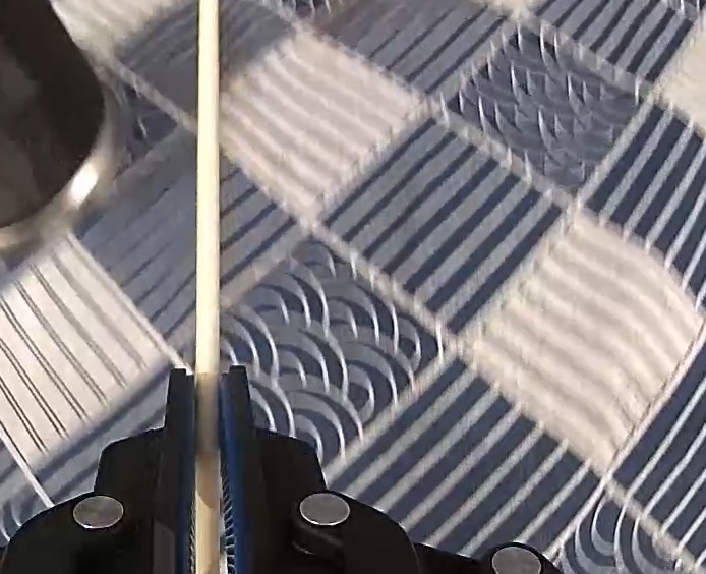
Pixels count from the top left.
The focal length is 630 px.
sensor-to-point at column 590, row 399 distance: 21.0 centimeters.
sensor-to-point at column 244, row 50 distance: 27.8 centimeters.
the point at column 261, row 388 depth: 22.0 centimeters.
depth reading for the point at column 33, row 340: 23.1 centimeters.
